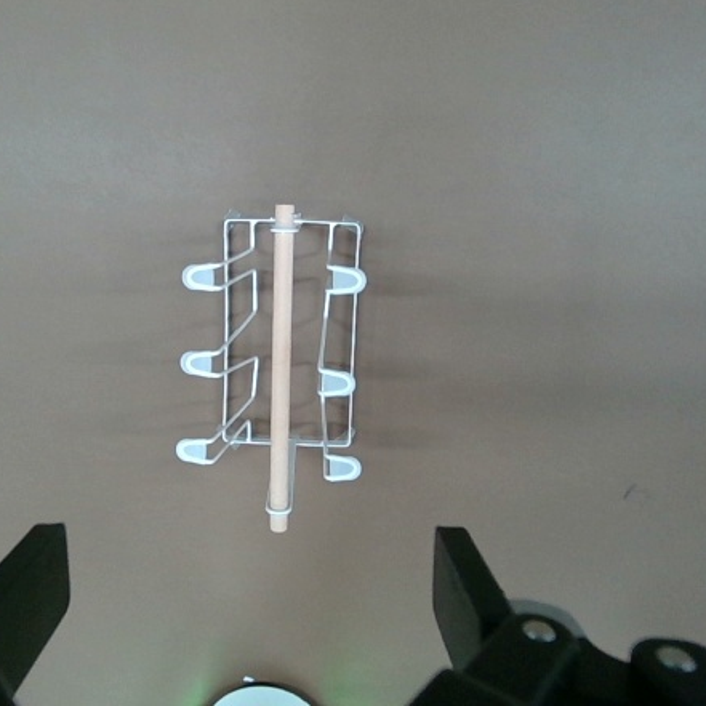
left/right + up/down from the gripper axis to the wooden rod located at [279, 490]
right by 2 mm, down by 88 mm
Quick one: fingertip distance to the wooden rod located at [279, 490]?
315 mm
